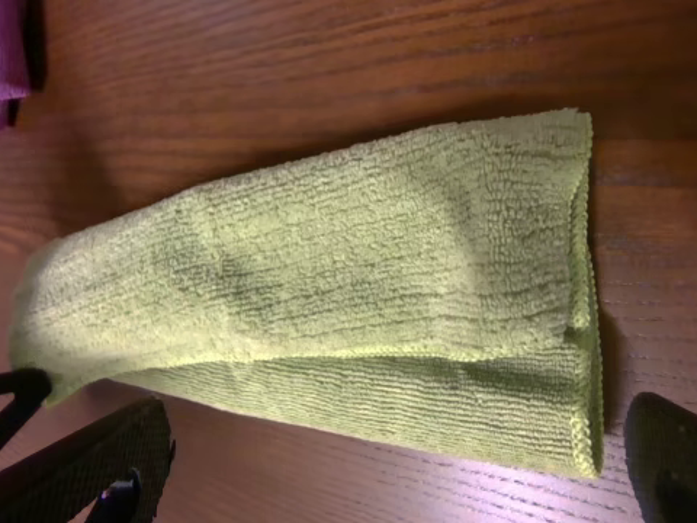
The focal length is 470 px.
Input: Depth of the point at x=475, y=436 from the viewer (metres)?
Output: 0.144
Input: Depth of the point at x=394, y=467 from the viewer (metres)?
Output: 0.193
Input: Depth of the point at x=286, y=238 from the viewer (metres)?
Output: 0.183
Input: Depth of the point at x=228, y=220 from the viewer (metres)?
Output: 0.198
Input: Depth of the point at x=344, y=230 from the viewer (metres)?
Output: 0.167
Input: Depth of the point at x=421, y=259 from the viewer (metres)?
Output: 0.149
